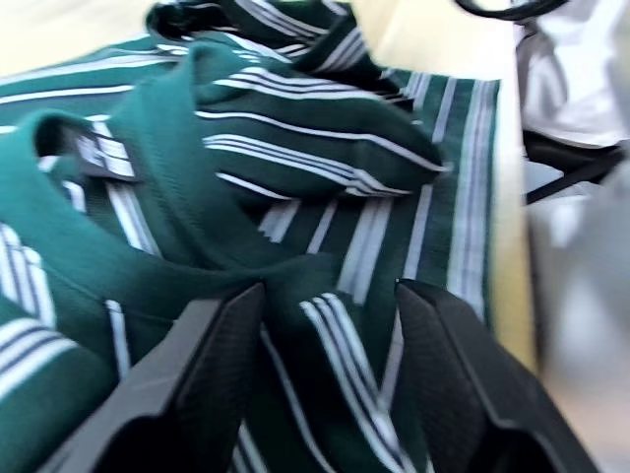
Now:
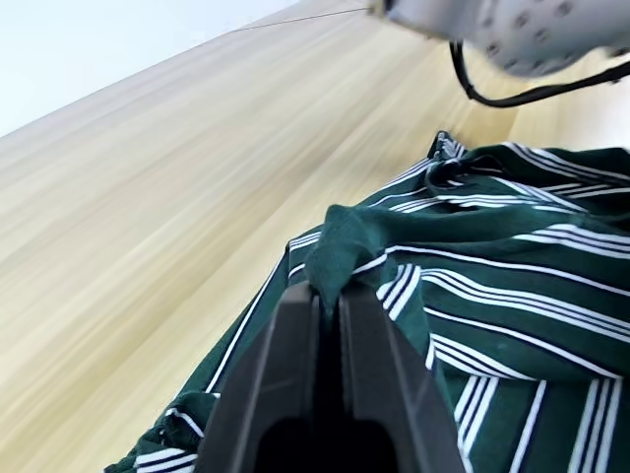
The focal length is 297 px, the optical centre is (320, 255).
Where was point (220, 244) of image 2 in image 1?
out of view
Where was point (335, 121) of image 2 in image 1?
out of view
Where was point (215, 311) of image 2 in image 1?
out of view
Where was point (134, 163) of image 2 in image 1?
out of view
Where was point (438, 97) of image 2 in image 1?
out of view
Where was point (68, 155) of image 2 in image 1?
out of view
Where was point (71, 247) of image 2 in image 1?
out of view
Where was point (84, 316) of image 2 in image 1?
out of view
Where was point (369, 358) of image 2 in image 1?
on the gripper
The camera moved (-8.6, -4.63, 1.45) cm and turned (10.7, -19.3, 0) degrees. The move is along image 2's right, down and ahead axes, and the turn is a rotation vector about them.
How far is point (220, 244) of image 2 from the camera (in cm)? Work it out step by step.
Match in image 1: out of view, so can't triangulate
Depth by eye: about 22.3 cm
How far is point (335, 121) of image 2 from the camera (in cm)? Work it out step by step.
Match in image 1: out of view, so can't triangulate
Depth by eye: about 34.2 cm
